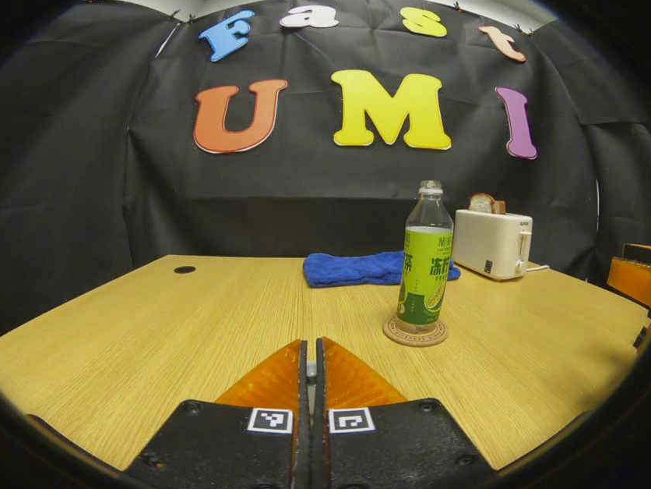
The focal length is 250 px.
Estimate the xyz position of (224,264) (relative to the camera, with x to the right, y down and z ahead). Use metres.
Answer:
(-0.248, 0.058, 0.577)

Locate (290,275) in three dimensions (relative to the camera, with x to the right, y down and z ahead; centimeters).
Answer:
(-7.4, 7.5, 51.4)

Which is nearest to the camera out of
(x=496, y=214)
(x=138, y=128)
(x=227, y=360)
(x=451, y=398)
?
(x=451, y=398)

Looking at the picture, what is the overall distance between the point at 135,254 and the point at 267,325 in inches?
26.58

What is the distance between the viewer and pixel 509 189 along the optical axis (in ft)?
1.973

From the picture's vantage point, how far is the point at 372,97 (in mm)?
599

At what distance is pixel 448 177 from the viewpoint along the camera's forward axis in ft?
2.009

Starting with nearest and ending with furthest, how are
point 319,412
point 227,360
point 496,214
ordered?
point 319,412
point 227,360
point 496,214

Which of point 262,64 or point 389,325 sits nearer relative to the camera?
point 389,325

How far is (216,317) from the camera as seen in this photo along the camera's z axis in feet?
0.994

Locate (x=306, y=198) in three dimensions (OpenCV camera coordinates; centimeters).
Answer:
(-4.9, -13.5, 63.4)

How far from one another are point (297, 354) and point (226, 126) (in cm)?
75.1

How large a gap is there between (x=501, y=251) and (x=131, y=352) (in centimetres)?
64.2

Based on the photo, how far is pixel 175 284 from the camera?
416 millimetres

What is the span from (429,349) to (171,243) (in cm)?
75.9

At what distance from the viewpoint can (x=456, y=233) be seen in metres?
0.594

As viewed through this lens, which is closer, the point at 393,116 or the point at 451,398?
the point at 451,398

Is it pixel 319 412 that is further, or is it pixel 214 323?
pixel 214 323

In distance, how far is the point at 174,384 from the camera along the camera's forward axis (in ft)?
0.524

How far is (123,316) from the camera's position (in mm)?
254

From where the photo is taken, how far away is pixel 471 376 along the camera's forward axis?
0.180 meters

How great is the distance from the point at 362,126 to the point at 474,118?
0.369 meters

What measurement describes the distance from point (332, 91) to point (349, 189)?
0.352 metres
